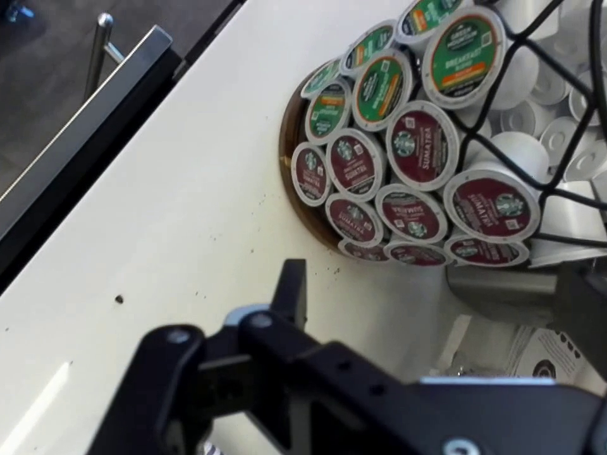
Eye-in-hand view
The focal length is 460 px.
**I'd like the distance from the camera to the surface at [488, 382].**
Roughly 9 cm

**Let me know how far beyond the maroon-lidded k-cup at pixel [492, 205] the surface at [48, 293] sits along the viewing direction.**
Roughly 10 cm

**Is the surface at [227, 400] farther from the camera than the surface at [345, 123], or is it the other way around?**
The surface at [345, 123]

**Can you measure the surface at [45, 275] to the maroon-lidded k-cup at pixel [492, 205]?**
Roughly 29 cm

